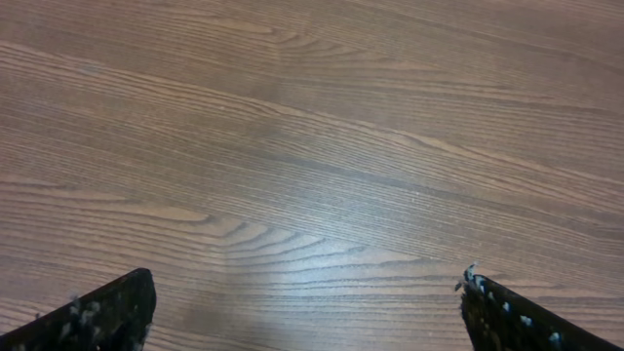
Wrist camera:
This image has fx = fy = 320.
- I'd like to know which is nearer the camera: the surface at 515,220 or the surface at 58,161.
= surface at 58,161
- Does the camera see the surface at 137,277 at a greater distance than the surface at 516,244?
= no
- In this picture, how far from the camera is the surface at 277,42? I need it in inches. Number only.
= 18
